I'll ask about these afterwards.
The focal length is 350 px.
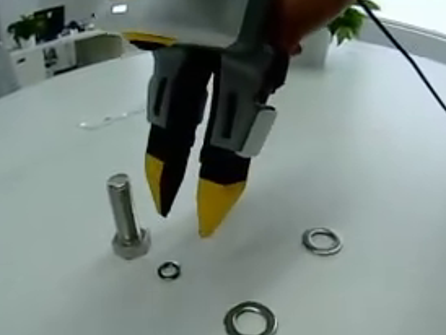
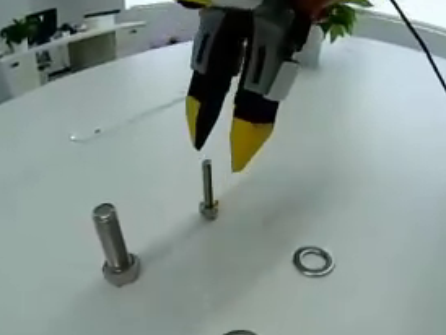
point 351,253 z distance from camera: 11.5 in
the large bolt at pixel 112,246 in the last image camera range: 9.9 in
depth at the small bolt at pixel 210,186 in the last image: 12.9 in
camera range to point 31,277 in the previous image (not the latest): 9.9 in
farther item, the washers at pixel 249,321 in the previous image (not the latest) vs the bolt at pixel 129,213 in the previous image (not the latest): the bolt
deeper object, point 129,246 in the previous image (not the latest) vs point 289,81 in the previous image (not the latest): point 289,81 in the previous image (not the latest)
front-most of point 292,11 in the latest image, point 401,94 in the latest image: point 292,11 in the latest image
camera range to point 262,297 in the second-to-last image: 9.3 in
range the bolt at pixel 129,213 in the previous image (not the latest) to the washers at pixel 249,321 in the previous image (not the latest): 4.9 in
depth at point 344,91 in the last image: 30.1 in
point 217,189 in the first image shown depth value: 8.6 in
